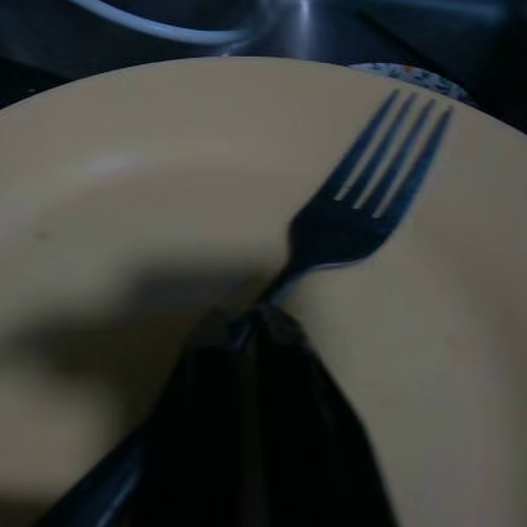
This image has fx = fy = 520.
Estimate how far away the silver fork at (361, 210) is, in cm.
14.0
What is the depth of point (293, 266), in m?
0.129
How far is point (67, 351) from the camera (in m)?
0.124
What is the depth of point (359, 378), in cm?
11.1
